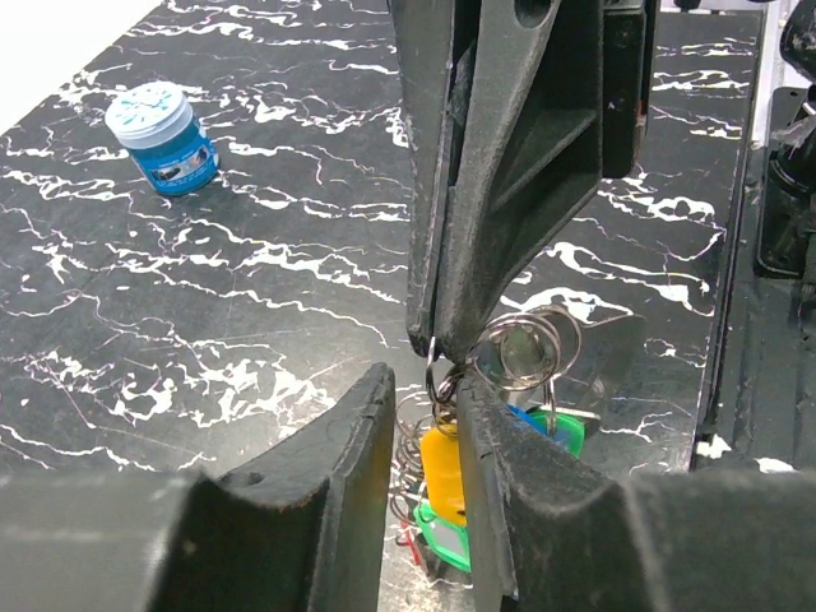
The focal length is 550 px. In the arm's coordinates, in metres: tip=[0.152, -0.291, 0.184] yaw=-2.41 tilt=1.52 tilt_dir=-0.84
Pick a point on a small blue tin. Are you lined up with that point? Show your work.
Small blue tin: at (151, 120)
Going straight down, the gripper lands at: (423, 376)
Gap right in the picture ~ -0.229 m
Gap up in the picture ~ 0.301 m
Picture right, in the arm's axes = (cos(yaw), sin(yaw)) = (cos(-2.41), sin(-2.41)) = (-0.744, -0.668)
Picture up, in the arm's axes = (-sin(yaw), cos(yaw)) = (0.668, -0.744)
Move = gap right * picture right + gap up * picture up = -0.229 * (-0.744, -0.668) + 0.301 * (0.668, -0.744) = (0.371, -0.071) m
New position = tip + move = (0.152, -0.291) + (0.371, -0.071) = (0.523, -0.362) m
Length of the move = sqrt(0.371**2 + (-0.071)**2) = 0.378 m
Lined up (within 0.02 m)? 0.378 >= 0.02, so no
